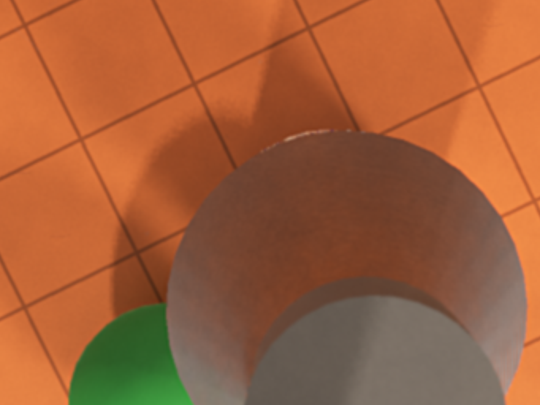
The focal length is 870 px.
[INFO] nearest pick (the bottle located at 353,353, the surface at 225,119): the bottle located at 353,353
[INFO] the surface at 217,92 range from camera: 12.0 inches
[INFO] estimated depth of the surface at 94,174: 12.2 inches
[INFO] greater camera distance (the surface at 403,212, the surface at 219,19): the surface at 219,19
